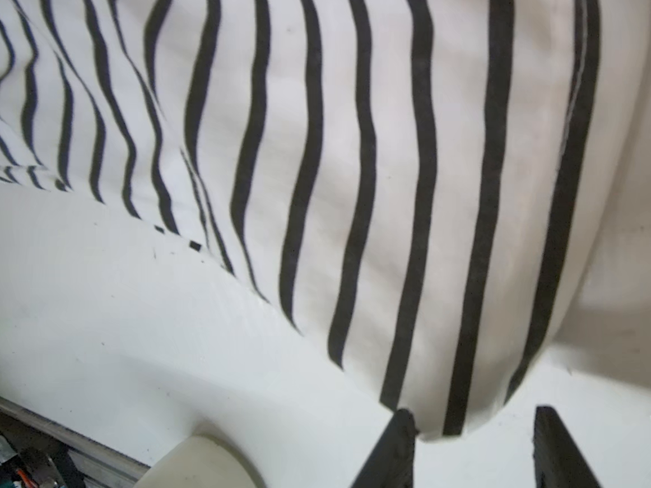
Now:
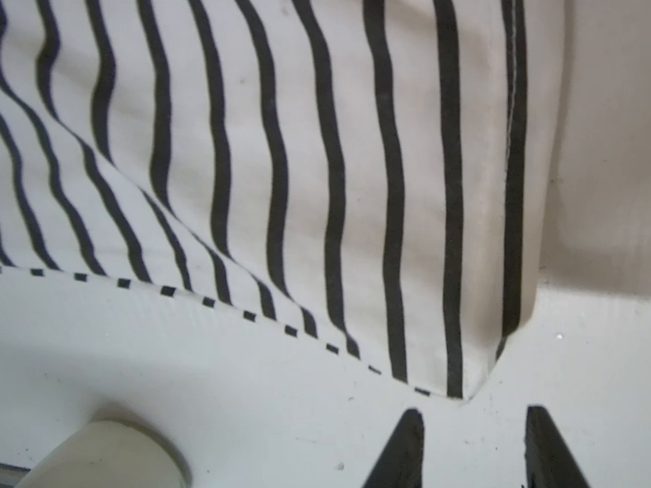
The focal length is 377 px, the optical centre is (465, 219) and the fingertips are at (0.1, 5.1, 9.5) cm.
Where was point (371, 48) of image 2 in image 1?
[409, 5]
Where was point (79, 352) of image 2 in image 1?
[181, 371]
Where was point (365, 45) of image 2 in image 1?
[402, 0]
